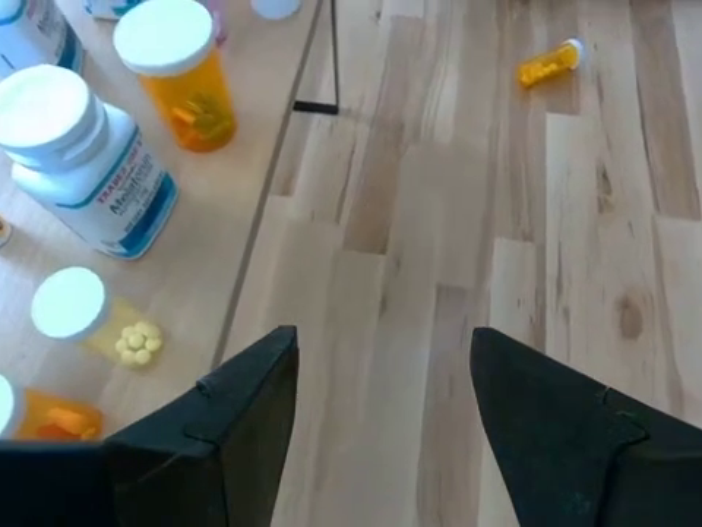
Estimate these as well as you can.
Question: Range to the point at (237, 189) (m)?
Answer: 0.257 meters

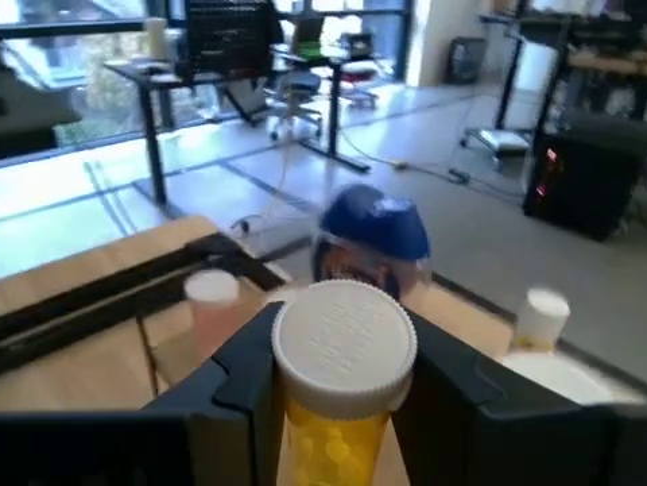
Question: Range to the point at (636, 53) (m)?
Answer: 2.407 meters

